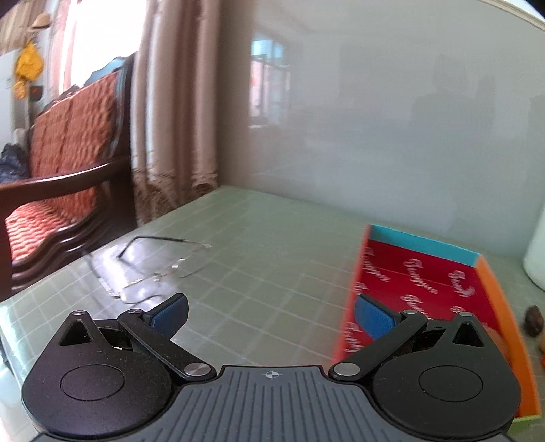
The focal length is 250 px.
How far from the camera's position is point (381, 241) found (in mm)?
301

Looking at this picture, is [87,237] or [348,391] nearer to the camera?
[348,391]

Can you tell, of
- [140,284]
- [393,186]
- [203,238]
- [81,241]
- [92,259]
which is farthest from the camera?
[81,241]

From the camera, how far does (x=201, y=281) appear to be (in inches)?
10.76

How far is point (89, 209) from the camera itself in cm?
62.0

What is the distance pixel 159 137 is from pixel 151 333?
53.5 cm

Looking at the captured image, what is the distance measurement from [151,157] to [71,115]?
663 mm

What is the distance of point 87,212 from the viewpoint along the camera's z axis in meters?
0.600

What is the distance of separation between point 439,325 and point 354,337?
0.472ft

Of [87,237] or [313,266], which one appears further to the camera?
[87,237]

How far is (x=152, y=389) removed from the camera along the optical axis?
4.9 cm

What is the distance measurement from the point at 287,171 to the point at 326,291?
35.2 cm

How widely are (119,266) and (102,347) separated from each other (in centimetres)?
25.7

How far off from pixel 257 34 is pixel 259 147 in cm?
28.4

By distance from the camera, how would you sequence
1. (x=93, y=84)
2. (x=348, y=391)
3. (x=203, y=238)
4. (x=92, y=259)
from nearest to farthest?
(x=348, y=391) < (x=92, y=259) < (x=203, y=238) < (x=93, y=84)

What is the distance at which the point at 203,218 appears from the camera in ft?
1.375

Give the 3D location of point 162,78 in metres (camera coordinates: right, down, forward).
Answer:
(-0.239, -0.343, 0.442)

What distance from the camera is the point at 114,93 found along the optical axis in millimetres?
540

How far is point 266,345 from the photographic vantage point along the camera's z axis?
20.3 centimetres

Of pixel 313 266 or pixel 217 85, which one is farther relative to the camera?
pixel 217 85

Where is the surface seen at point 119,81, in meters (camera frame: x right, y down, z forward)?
(-0.429, -0.431, 0.523)

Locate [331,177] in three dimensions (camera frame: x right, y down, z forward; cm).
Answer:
(12.4, -12.0, 51.6)

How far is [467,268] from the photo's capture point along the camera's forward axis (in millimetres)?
261
